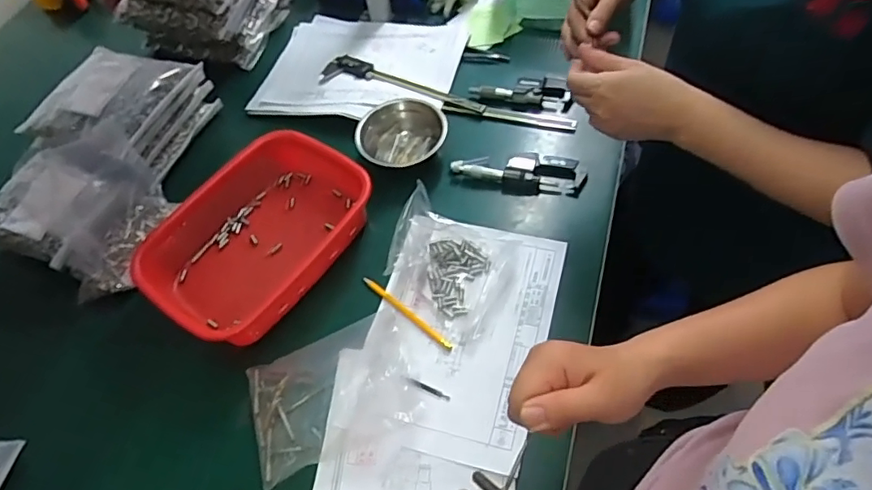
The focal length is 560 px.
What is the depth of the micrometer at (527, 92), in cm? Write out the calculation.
Edge pixels: (468, 88), (572, 104)
Physical size parallel to the image plane ≈ 16.2 cm
Size in the image = sqrt((572 - 468)^2 + (104 - 88)^2) = 105 px
Depth = focal length * physical size / size in the image = 560 * 16.2 / 105 = 86.4 cm
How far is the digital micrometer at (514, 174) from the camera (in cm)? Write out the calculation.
Edge pixels: (450, 171), (587, 174)
Physical size parallel to the image plane ≈ 19.2 cm
Size in the image = sqrt((587 - 450)^2 + (174 - 171)^2) = 137 px
Depth = focal length * physical size / size in the image = 560 * 19.2 / 137 = 78.5 cm
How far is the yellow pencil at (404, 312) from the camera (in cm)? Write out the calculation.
Edge pixels: (364, 277), (452, 349)
Physical size parallel to the image plane ≈ 14.0 cm
Size in the image = sqrt((452 - 364)^2 + (349 - 277)^2) = 114 px
Depth = focal length * physical size / size in the image = 560 * 14.0 / 114 = 68.8 cm
